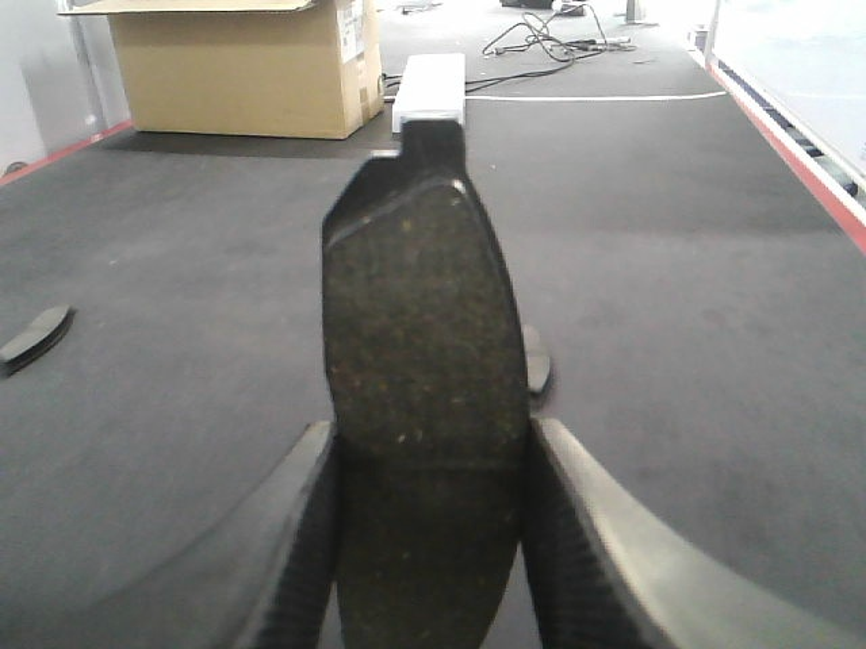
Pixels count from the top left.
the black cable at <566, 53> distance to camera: 1.976 metres
